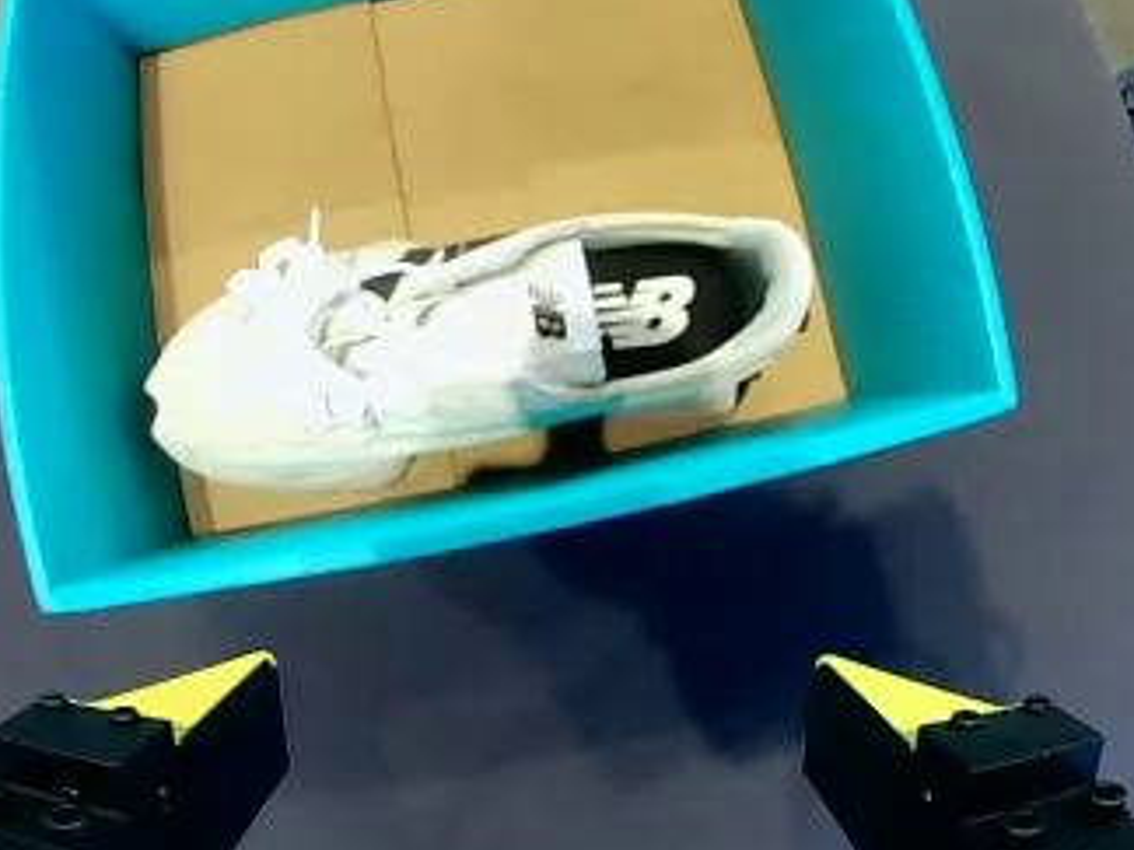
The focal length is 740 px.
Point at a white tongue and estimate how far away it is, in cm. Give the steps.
Position in the image: (505, 327)
Edges: (432, 339), (594, 310)
Size in the image = √((594 − 432)² + (339 − 310)²) = 165 px
Real size ≈ 6.0 cm
Depth = focal length × real size ÷ size in the image = 740 × 6.0 ÷ 165 = 26.9 cm
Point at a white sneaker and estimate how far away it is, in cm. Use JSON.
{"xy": [341, 365], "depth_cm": 27.6}
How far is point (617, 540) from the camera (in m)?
0.369
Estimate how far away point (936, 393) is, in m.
0.284
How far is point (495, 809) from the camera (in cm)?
36.0
